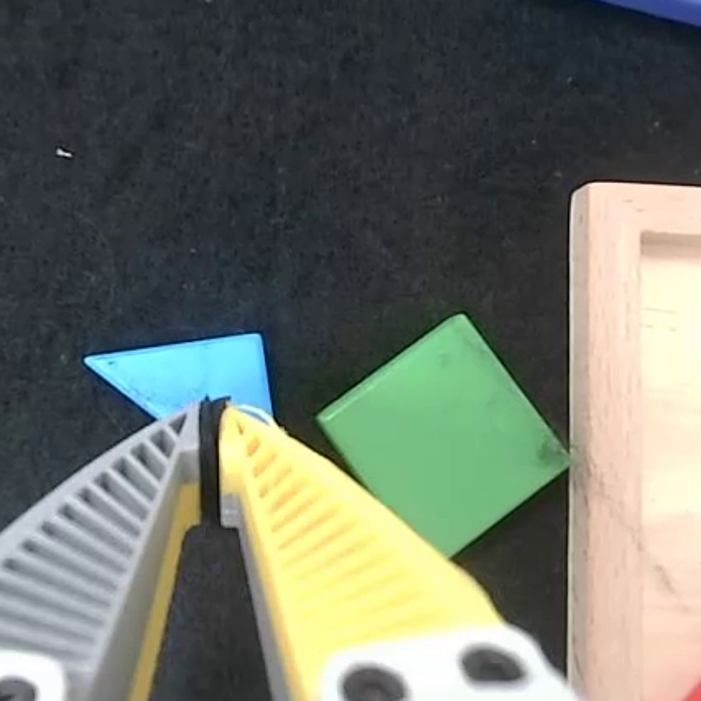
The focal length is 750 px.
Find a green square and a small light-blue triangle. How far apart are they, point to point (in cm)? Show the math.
Green square: pixel (445, 435), depth ≈ 14.0 cm
Small light-blue triangle: pixel (191, 376), depth ≈ 14.1 cm
Gap in the image plane ≈ 4.9 cm
Depth gap = 14.1 - 14.0 = 0.1 cm
Distance = √(gap in the image plane² + depth gap²) = √(4.9² + 0.1²) = 4.9 cm
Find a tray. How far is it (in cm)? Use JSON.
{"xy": [603, 422], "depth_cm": 14.5}
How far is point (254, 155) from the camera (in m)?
0.154
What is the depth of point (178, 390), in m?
0.141
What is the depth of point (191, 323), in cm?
14.9
